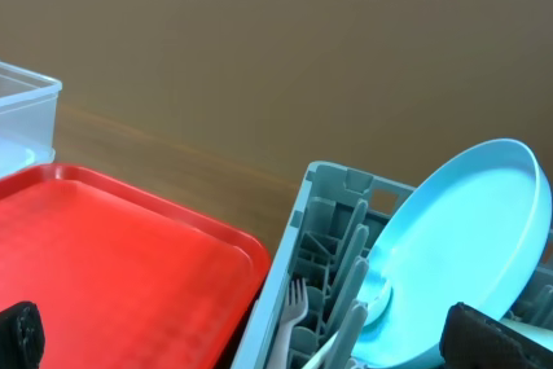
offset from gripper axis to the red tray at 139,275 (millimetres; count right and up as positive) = -96, -173
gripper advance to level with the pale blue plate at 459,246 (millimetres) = 180
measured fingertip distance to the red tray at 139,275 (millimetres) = 306
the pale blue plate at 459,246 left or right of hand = right
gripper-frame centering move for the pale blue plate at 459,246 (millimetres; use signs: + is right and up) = 154, -104
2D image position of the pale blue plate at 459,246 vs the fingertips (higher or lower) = higher
